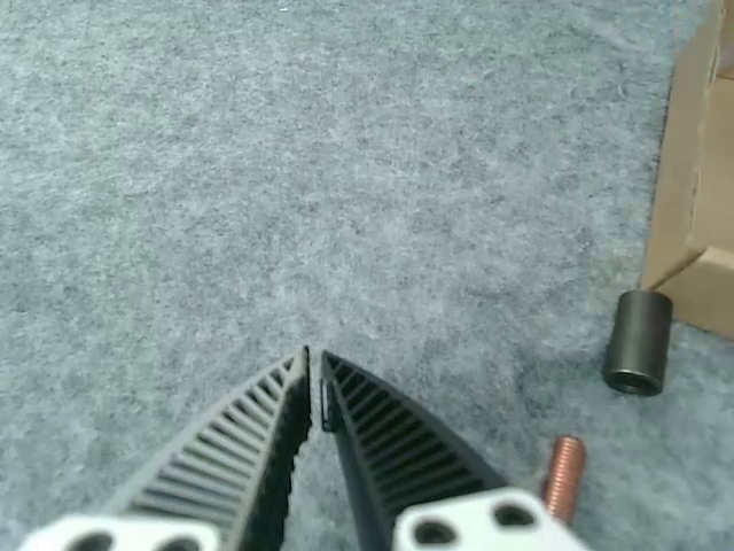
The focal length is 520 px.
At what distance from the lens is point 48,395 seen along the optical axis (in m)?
0.184

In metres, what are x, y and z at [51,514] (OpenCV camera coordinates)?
(-0.102, 0.076, 0.167)

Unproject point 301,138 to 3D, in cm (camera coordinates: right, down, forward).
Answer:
(-2.8, -6.3, 22.9)

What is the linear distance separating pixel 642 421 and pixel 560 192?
0.094 meters

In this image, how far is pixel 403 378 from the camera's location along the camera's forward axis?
184 mm

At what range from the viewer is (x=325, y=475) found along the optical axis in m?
0.172

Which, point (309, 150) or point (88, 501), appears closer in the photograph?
point (88, 501)

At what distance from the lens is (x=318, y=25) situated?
262mm

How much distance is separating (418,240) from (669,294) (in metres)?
0.093

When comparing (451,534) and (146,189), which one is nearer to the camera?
(451,534)

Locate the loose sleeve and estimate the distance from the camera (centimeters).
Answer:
(639,341), 17.7 centimeters

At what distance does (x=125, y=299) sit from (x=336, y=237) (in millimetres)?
84

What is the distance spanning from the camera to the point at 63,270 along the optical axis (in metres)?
0.205

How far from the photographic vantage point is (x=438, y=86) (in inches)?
9.61

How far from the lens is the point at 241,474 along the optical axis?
0.295 feet

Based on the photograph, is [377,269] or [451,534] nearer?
[451,534]

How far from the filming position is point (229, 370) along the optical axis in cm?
18.6

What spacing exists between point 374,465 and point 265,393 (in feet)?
0.110
